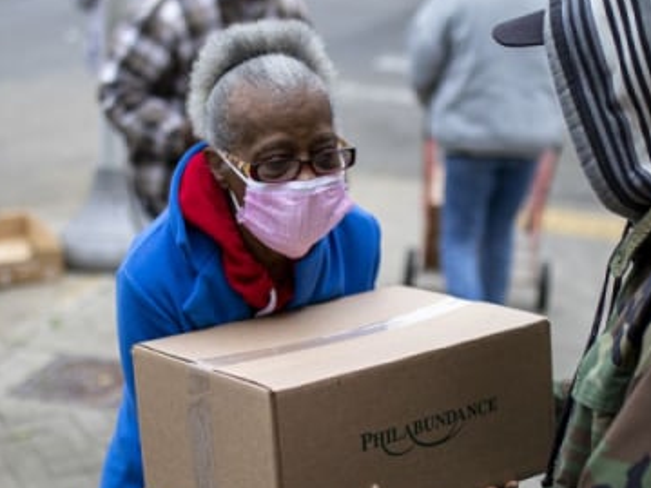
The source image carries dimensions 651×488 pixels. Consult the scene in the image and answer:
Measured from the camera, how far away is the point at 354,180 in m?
9.48

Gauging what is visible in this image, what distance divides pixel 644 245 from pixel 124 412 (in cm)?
122

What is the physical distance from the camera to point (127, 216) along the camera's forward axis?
7404 mm

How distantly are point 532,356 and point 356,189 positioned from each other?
6.70m

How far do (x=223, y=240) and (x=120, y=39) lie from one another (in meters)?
2.74

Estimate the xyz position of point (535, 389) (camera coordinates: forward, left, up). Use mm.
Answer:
(2591, -389, -269)

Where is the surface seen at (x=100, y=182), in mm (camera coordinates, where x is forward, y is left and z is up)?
(7404, 1201, 329)

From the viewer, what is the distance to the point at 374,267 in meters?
3.06

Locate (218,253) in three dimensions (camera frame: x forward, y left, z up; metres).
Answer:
(2.72, 0.21, -0.02)

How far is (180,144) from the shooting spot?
512cm

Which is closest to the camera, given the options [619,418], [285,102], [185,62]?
[619,418]

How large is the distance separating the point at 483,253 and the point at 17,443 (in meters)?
2.26

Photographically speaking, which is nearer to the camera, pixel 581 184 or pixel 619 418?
pixel 619 418

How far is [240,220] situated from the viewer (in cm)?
271

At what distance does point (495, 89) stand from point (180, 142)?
1.46m

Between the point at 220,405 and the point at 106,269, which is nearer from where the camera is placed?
the point at 220,405

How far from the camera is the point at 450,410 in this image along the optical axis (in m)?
2.48

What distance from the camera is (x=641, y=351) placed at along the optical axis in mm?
1891

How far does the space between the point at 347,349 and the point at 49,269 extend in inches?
194

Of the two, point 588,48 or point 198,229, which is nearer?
point 588,48

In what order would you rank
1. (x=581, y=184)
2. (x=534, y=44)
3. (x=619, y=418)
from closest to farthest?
(x=619, y=418) → (x=534, y=44) → (x=581, y=184)

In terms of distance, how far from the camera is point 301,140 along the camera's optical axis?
2737 mm

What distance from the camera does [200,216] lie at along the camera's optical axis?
8.86 feet
